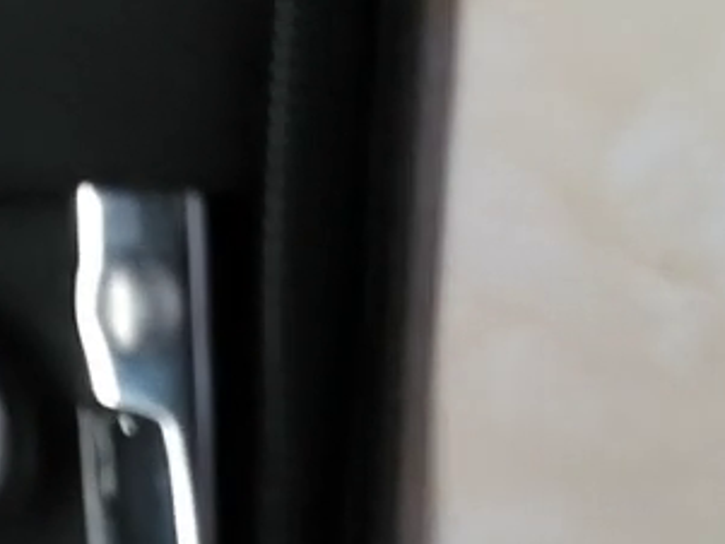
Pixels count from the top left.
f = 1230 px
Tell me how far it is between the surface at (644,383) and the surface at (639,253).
1.1 cm.
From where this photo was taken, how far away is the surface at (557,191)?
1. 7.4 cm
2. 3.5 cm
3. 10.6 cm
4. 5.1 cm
3
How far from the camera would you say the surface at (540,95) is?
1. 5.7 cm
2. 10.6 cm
2
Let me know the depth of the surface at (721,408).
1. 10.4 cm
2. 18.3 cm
1
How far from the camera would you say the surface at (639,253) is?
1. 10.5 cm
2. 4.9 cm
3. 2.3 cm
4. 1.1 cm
1
